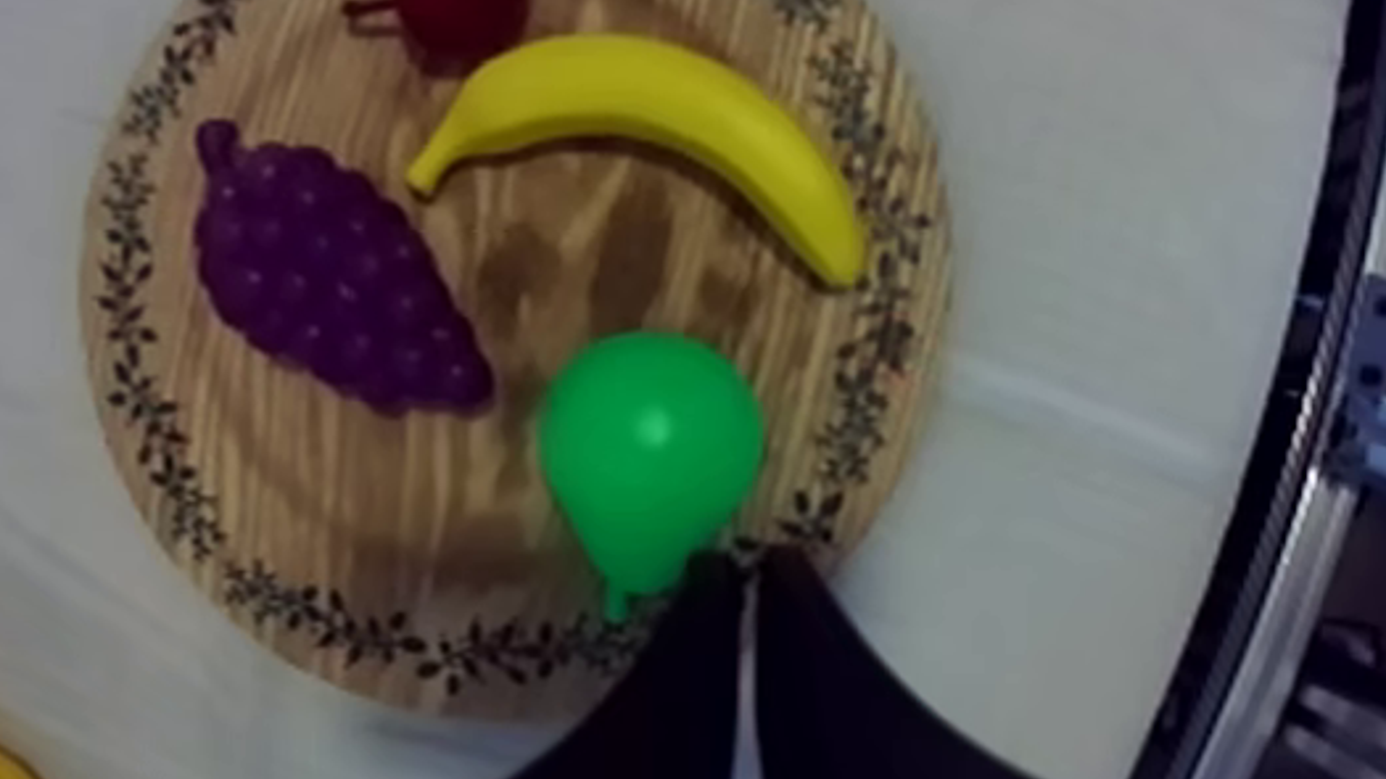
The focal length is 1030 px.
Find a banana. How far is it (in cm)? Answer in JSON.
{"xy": [579, 85], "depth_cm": 33.4}
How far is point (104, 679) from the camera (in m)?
0.361
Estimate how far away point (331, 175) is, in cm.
32.1
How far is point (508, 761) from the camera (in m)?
0.368
